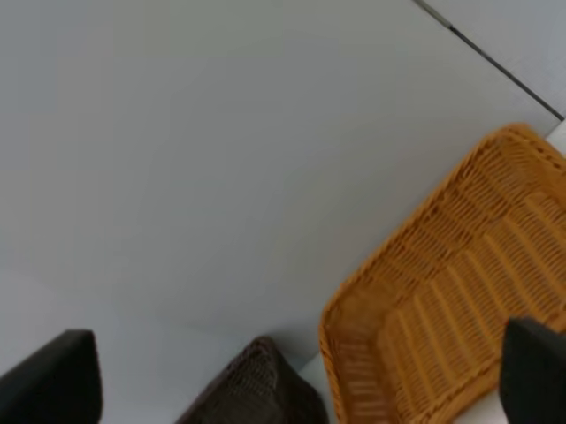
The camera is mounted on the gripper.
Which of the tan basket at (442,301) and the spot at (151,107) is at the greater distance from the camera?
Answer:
The tan basket at (442,301)
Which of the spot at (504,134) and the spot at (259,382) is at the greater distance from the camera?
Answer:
The spot at (259,382)
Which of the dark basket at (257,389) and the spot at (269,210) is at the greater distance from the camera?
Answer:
The dark basket at (257,389)
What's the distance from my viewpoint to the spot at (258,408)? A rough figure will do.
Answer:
62 centimeters
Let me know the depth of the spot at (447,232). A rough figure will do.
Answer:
56 centimeters
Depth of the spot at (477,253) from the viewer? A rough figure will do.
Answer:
55 centimeters
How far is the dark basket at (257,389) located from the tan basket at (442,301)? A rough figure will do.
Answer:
24 centimeters
